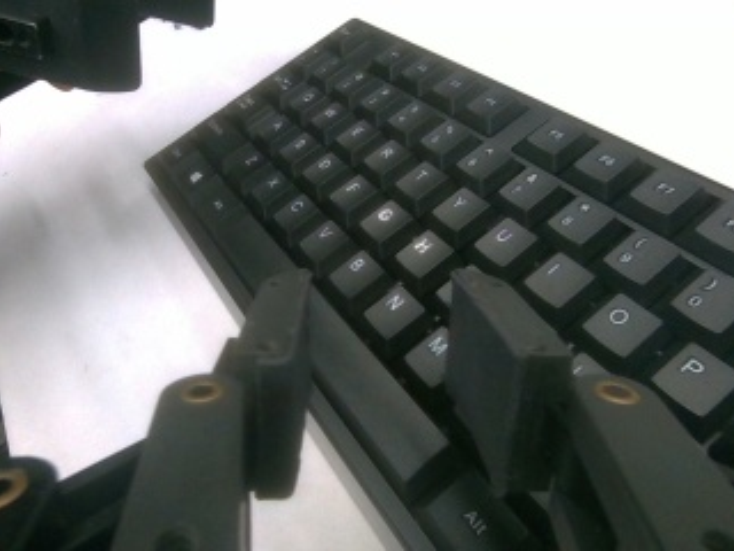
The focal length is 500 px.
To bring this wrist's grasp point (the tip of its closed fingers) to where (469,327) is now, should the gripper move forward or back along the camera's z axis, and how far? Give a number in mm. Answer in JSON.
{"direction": "back", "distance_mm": 21}

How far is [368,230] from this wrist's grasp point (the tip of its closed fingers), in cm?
5.3

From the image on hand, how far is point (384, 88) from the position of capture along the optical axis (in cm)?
20.3

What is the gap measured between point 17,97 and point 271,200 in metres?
0.274

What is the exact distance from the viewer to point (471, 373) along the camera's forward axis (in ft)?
0.297

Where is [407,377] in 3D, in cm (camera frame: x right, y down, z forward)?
(1.1, 2.7, 13.5)

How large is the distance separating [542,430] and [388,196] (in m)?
0.113

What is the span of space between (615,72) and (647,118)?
3.1 cm

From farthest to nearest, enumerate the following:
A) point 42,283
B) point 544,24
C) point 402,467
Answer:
point 544,24, point 42,283, point 402,467

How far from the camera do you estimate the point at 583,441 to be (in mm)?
65

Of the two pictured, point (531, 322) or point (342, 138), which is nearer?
point (531, 322)

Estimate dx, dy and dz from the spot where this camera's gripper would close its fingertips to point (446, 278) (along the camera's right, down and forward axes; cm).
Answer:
(2.1, -0.6, 3.7)

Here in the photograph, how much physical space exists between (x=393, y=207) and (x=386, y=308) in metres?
0.038

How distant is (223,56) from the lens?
0.972ft

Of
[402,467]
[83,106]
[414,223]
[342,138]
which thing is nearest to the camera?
[402,467]

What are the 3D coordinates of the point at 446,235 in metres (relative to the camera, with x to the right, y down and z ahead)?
(0.024, -0.012, 0.157)

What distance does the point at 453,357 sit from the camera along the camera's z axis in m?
0.100

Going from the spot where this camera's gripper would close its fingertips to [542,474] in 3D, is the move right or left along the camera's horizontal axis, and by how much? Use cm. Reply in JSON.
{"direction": "right", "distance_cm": 2.4}

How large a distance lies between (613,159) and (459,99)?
0.200 ft

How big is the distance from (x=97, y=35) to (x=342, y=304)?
0.095 m

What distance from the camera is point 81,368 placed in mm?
183

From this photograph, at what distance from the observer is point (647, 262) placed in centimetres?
13.2

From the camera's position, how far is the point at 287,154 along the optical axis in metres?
0.194

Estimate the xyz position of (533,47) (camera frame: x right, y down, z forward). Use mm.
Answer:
(76, -105, 233)

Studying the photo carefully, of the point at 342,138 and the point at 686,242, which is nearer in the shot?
the point at 686,242

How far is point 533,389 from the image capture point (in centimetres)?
7.3
